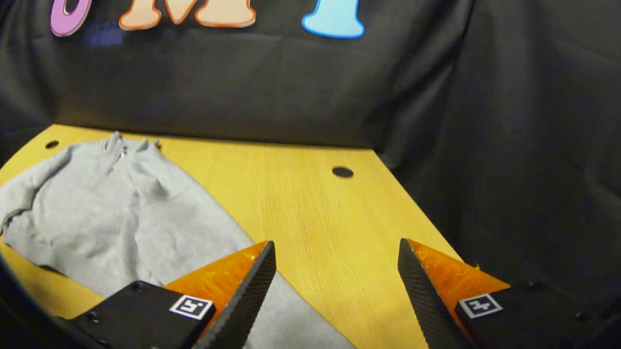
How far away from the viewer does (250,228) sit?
1.355ft

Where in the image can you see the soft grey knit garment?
(121, 218)

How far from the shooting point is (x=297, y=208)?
0.481 metres

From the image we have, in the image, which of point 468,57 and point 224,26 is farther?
point 468,57

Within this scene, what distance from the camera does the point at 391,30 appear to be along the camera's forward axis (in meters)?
0.551

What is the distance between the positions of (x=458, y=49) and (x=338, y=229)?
758mm

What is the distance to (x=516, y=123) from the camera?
512 mm

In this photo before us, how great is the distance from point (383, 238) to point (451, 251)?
5.32 inches

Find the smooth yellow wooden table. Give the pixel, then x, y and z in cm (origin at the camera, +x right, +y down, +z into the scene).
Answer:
(307, 203), at (-0.7, 6.7, 49.7)

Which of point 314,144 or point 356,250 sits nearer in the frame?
point 356,250

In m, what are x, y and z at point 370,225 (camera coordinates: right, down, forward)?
(0.112, 0.114, 0.455)

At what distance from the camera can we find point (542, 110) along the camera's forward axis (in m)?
0.425

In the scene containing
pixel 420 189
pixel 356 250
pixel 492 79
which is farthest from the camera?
pixel 420 189

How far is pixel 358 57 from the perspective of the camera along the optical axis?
0.587m

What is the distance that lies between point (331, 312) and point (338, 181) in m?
0.357

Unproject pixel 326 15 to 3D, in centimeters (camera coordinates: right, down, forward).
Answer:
(3.0, -45.9, 51.0)

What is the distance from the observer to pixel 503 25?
17.59 inches

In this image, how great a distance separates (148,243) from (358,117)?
0.630 m

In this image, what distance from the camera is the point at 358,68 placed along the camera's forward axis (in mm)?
603
